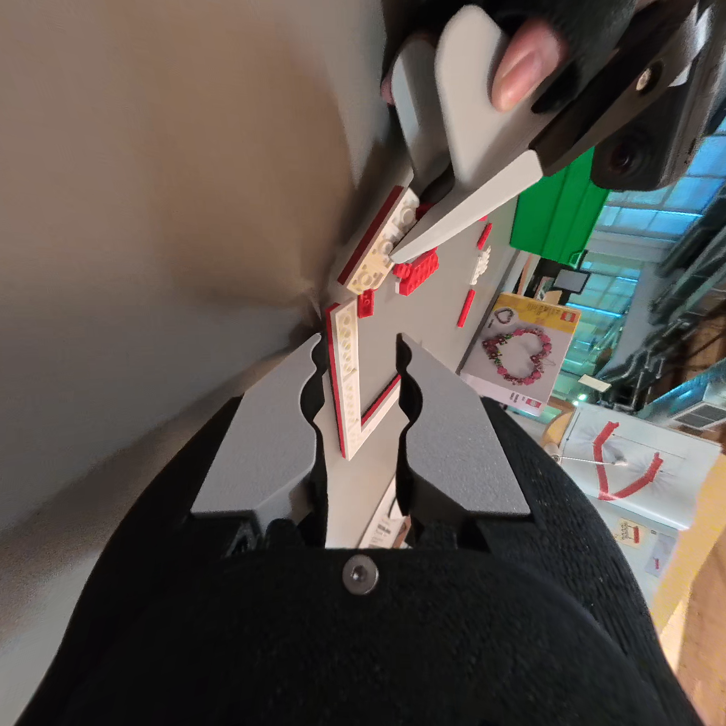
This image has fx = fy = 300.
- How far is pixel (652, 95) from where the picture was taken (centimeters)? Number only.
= 10.5
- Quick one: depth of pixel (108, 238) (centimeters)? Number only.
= 7.2
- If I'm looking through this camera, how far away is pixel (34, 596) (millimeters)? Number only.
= 85
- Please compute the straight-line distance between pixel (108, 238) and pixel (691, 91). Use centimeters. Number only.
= 24.0
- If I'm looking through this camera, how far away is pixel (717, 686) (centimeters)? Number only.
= 279.5
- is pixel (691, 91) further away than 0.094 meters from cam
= Yes
